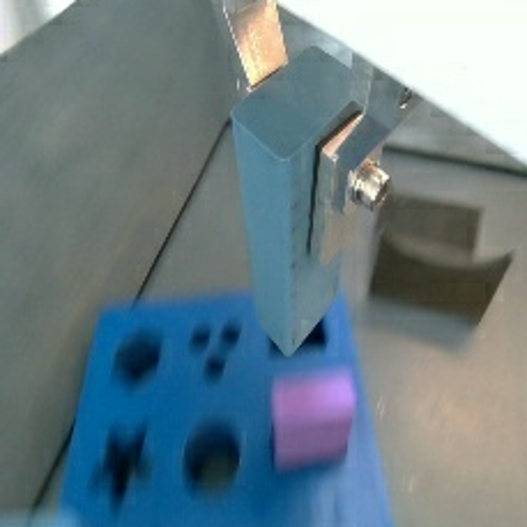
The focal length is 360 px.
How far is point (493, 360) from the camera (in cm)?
36.3
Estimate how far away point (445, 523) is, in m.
0.287
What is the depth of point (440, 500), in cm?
29.6
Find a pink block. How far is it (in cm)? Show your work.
Location: (311, 413)
Edge pixels: (274, 424), (354, 412)
Size in the image = sqrt((354 - 274)^2 + (424 - 412)^2) = 81 px
Real size: about 5.2 cm
Depth = focal length * real size / size in the image = 360 * 5.2 / 81 = 23.1 cm
